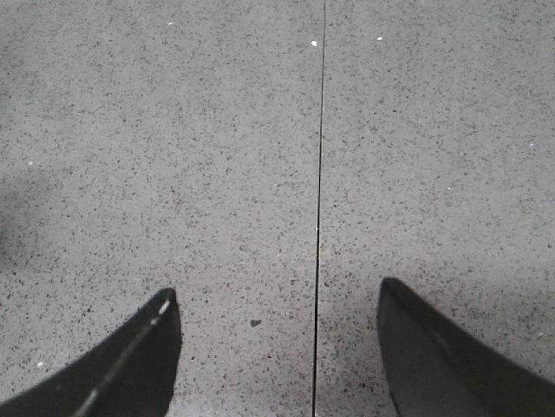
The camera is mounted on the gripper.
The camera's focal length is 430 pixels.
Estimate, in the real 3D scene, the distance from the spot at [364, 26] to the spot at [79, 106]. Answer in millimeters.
274mm.

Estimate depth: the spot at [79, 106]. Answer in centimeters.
39.9cm.

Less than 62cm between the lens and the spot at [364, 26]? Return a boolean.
True

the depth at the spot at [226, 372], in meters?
0.280m.

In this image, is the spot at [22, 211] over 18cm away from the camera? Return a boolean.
True

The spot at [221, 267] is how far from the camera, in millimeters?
311mm.

